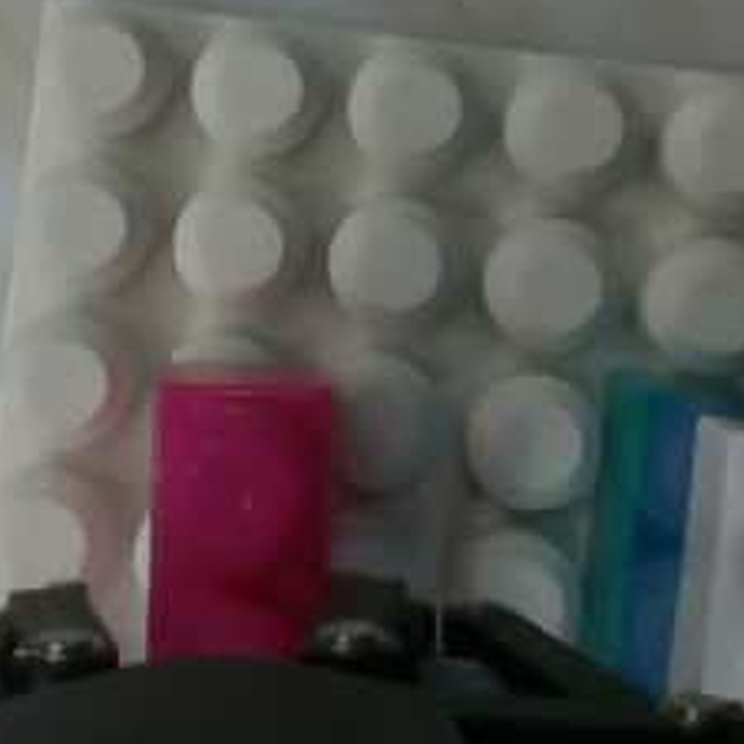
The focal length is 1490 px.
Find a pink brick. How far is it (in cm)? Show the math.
Pixel: (243, 438)
Opposite edges: (153, 514), (325, 514)
Span in the image = 325 - 153 = 172 px
Physical span ≈ 2.4 cm
Distance = focal length · physical span / span in the image = 1490 · 2.4 / 172 = 20.8 cm
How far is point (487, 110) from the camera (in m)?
0.303
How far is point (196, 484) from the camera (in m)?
0.205
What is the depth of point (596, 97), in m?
0.294
